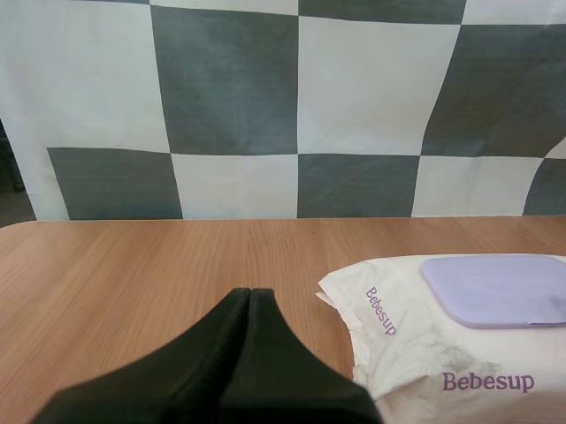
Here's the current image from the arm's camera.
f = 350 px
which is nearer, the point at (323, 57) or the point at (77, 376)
The point at (77, 376).
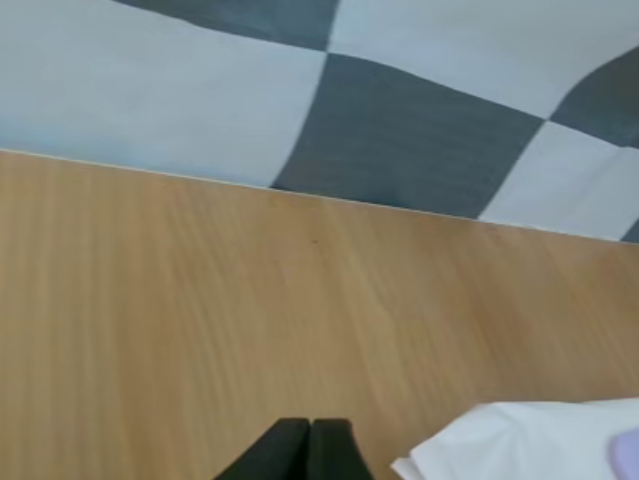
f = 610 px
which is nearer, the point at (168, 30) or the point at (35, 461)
The point at (35, 461).
